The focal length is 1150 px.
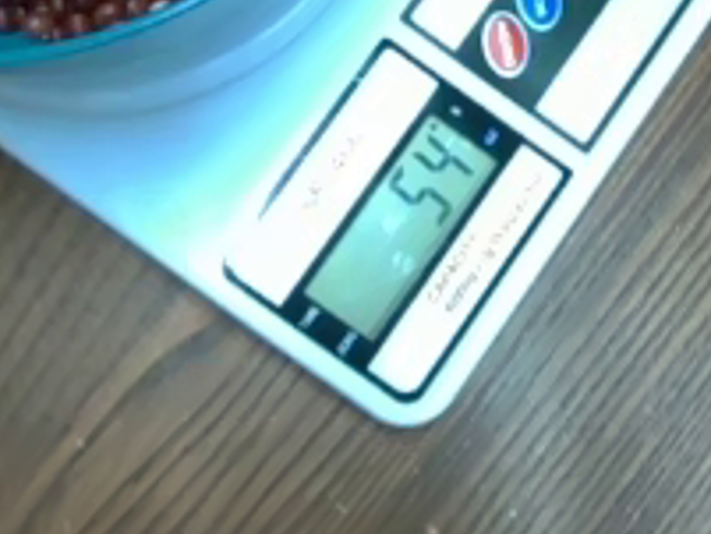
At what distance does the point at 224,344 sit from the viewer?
287 millimetres

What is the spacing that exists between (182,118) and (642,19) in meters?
0.114

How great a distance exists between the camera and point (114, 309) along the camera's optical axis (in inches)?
11.39

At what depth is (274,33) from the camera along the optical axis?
0.855 ft

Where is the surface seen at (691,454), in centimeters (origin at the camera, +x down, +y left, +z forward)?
(4.5, -8.2, 28.1)

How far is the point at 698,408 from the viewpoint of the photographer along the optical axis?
0.282 metres

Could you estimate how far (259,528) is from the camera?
0.929ft

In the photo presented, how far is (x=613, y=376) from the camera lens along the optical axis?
11.16 inches

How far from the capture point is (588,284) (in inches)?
11.24

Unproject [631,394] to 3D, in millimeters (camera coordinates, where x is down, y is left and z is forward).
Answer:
(31, -68, 283)

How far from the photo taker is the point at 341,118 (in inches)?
10.59

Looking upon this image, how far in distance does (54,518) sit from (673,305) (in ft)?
0.521

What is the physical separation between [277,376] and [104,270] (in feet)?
0.166

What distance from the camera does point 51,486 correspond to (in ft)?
0.938

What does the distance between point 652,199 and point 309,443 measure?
10.4 cm

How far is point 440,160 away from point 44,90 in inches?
3.62

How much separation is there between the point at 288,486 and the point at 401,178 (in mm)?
79

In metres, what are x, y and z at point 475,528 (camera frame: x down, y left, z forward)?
(0.062, -0.029, 0.281)
